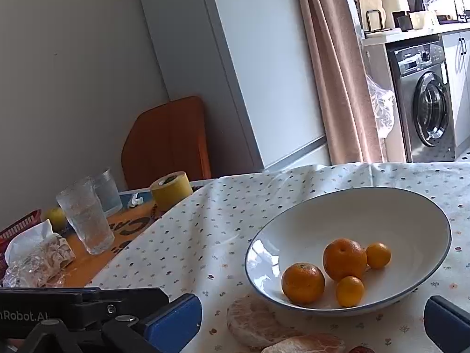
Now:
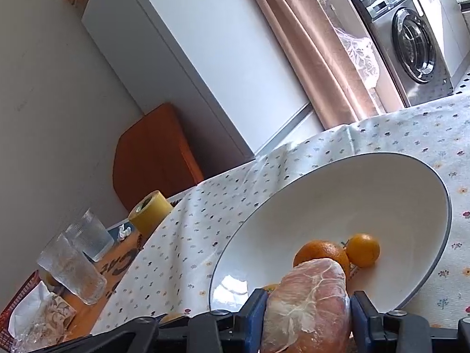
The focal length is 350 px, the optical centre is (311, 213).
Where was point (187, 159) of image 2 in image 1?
[201, 154]
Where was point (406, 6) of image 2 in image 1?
[433, 71]
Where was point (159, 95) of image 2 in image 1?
[192, 87]
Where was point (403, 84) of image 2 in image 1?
[411, 142]
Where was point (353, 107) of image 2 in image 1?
[362, 151]
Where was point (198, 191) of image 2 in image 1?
[220, 184]
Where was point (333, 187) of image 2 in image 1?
[358, 206]
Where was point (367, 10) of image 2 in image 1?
[398, 65]
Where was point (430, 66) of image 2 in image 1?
[439, 132]
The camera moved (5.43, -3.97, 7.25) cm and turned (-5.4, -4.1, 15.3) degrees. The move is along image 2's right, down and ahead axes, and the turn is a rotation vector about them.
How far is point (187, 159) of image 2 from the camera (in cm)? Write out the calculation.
Match in image 1: (201, 154)
Lens distortion: too large to triangulate
Depth ≈ 106.9 cm
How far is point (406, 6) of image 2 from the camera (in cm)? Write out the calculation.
Match in image 1: (433, 71)
Lens distortion: too large to triangulate
Depth ≈ 159.0 cm
